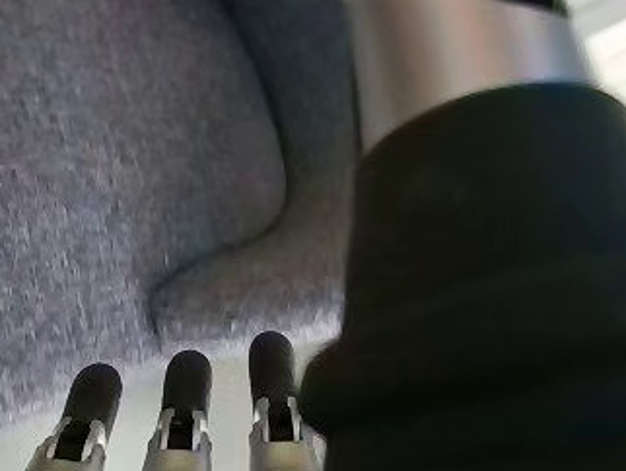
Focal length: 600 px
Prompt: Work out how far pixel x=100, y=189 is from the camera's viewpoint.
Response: 50.6 cm

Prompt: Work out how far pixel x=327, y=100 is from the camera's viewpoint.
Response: 87.6 cm

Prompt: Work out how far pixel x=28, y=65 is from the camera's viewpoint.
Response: 47.4 cm

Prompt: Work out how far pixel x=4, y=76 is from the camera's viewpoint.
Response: 45.2 cm

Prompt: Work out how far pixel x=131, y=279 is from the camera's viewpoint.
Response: 51.3 cm

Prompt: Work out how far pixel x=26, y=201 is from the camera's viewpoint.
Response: 43.8 cm

